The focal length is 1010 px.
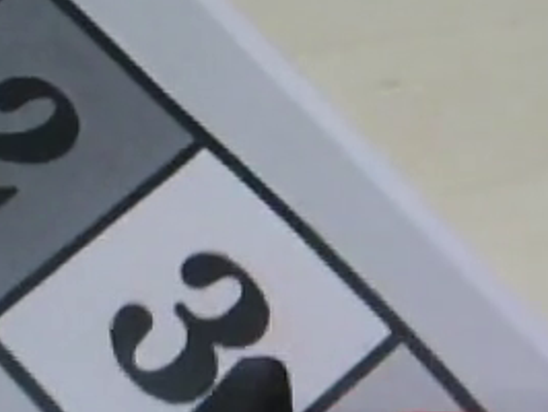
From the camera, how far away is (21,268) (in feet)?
0.548

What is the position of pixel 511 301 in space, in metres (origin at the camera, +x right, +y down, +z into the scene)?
(0.036, 0.015, 0.151)

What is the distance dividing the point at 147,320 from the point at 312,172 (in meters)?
0.034

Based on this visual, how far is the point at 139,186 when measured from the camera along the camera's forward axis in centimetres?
16.8

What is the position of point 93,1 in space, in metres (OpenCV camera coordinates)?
(-0.031, -0.035, 0.180)

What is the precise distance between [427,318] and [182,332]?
3.8 centimetres

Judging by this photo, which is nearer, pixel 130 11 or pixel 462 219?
pixel 462 219

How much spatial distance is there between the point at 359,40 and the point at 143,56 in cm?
3.7

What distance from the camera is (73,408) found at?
0.520 ft

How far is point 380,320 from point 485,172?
0.029 meters

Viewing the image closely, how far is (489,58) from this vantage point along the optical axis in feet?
0.539

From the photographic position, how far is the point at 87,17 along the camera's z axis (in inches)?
7.04

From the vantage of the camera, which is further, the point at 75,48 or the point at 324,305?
the point at 75,48

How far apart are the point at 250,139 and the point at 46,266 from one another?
3.8cm

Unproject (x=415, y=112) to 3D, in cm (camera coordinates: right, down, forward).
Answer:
(2.3, -1.5, 16.4)

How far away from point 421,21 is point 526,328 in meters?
0.054

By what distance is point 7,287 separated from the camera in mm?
166

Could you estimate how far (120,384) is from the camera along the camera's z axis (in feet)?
0.520

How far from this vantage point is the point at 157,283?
0.532 feet

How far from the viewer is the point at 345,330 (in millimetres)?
155
